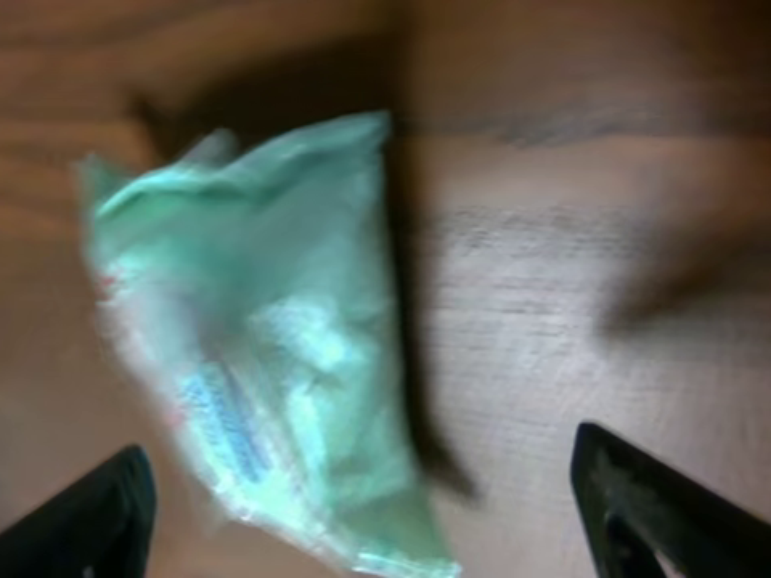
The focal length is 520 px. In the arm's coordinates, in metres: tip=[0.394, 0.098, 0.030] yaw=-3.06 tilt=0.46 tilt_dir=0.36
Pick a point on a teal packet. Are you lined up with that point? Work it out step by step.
Teal packet: at (235, 243)
Going straight down, the gripper lands at: (409, 370)
Gap right in the image ≈ -0.033 m
Gap up in the image ≈ 0.033 m
Image right, in the arm's axes = (cos(yaw), sin(yaw)) = (cos(-3.06), sin(-3.06)) = (-0.997, -0.082)
Image up, in the arm's axes = (-sin(yaw), cos(yaw)) = (0.082, -0.997)
Move = gap right * image right + gap up * image up = -0.033 * (-0.997, -0.082) + 0.033 * (0.082, -0.997) = (0.036, -0.030) m
Target = tip + move = (0.394, 0.098) + (0.036, -0.030) = (0.430, 0.068) m
Length of the move = sqrt(0.036^2 + (-0.030)^2) = 0.047 m
Lined up (within 0.02 m)? 0.047 >= 0.02, so no
